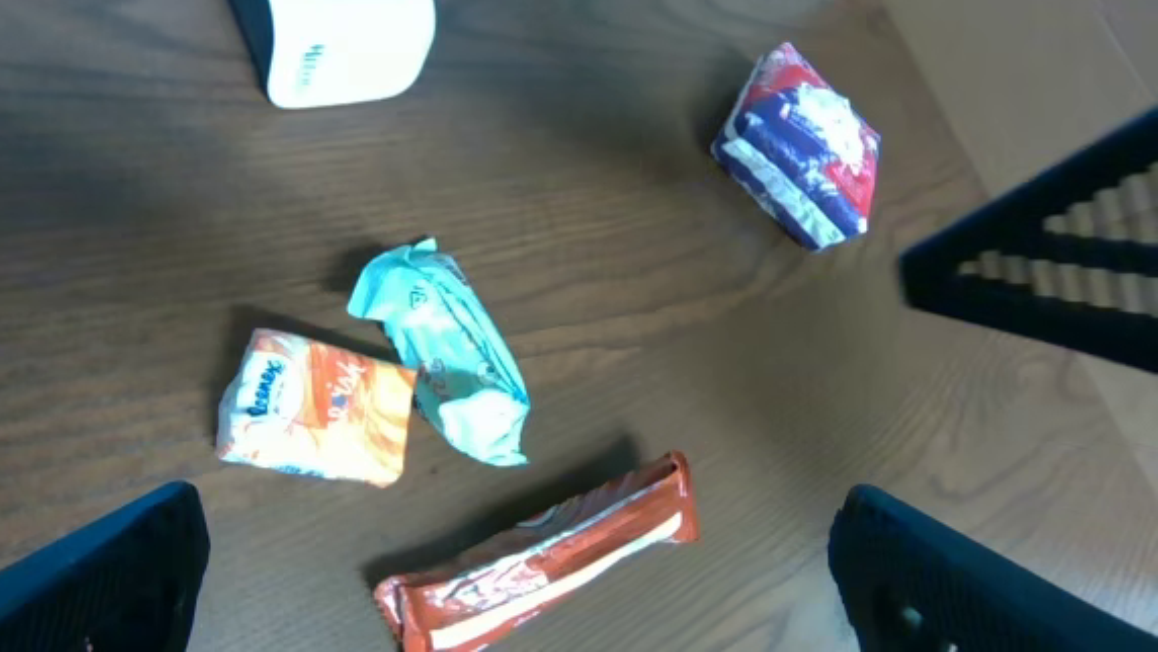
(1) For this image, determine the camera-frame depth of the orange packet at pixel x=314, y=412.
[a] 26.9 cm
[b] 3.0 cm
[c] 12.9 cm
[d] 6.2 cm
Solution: a
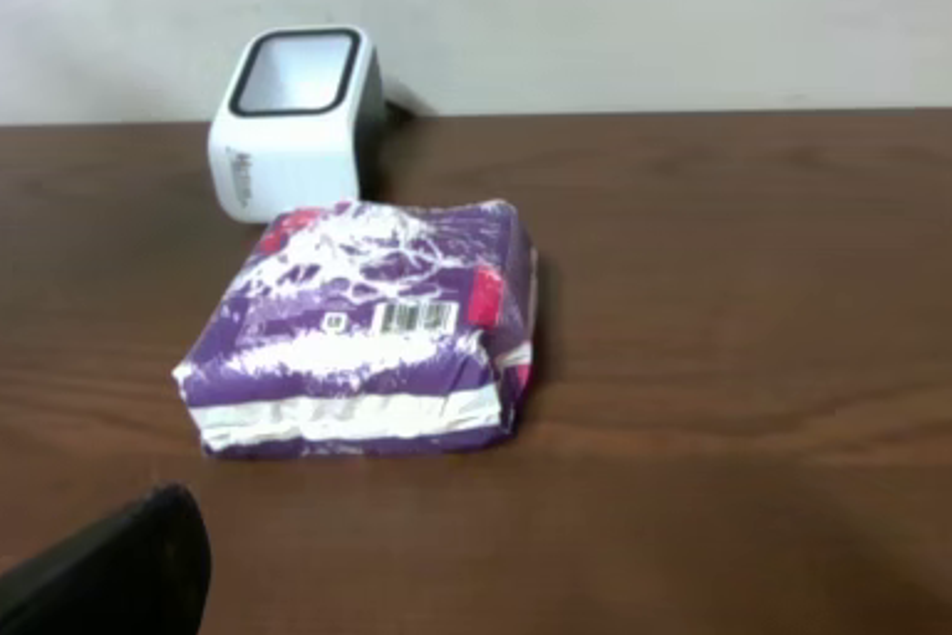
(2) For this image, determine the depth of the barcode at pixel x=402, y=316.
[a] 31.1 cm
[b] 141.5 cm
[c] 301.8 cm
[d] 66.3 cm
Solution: a
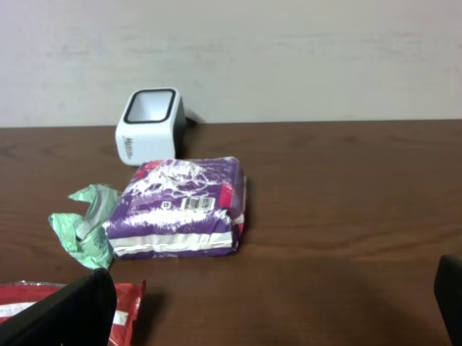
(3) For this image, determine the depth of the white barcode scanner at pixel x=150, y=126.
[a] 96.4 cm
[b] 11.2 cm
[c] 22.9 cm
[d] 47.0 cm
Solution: d
